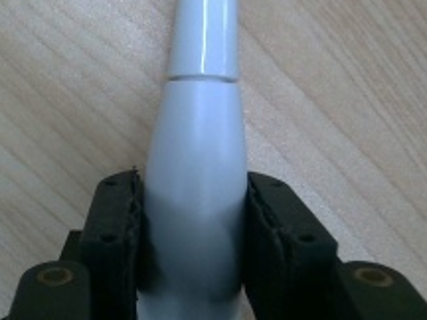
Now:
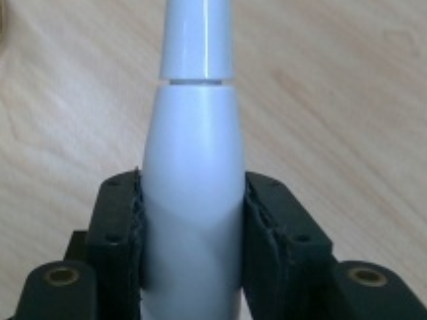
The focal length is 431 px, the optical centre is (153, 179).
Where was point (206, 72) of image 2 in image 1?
moved
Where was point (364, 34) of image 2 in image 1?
out of view
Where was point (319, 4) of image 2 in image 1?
out of view
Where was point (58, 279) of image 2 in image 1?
on the gripper
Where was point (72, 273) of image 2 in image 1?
on the gripper
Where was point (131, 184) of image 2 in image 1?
on the gripper
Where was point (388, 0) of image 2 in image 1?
out of view
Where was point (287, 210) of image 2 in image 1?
on the gripper
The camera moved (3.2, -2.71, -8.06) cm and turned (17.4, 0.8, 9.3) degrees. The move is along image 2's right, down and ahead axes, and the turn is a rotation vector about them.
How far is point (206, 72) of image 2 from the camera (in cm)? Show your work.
In image 1: it moved, so can't triangulate
Depth by eye ≈ 8.5 cm
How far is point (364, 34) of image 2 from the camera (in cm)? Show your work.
In image 1: out of view, so can't triangulate
Depth by eye ≈ 21.7 cm
